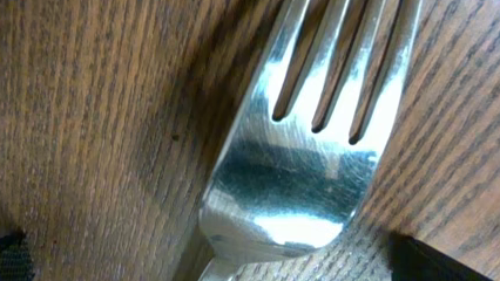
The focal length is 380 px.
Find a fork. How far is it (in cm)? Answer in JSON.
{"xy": [295, 169], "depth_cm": 6.4}
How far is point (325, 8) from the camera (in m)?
0.063
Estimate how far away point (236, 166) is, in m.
0.065
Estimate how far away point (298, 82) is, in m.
0.062
